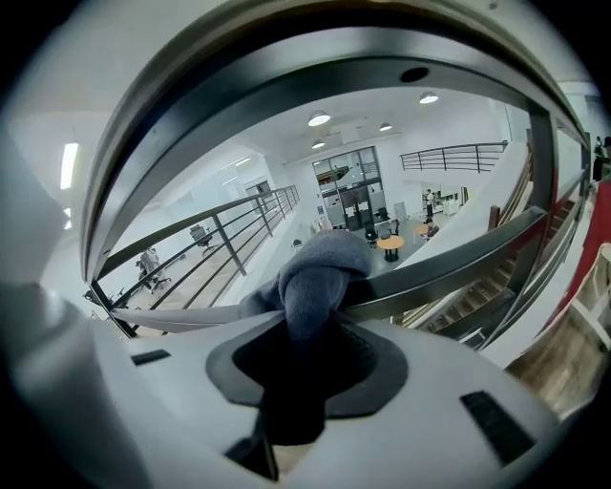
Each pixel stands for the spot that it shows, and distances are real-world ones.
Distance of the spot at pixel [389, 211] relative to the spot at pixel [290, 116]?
7.01 m
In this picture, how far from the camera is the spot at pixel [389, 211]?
7.59 m
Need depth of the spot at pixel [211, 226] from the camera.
4.88 m
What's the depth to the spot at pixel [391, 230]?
6.22 m
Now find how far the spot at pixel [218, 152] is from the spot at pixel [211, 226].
2.82 m
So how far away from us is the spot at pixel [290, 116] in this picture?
3.58 m
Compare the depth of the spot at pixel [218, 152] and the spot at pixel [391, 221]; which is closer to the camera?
The spot at pixel [218, 152]
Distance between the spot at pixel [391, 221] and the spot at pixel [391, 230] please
1.79 m
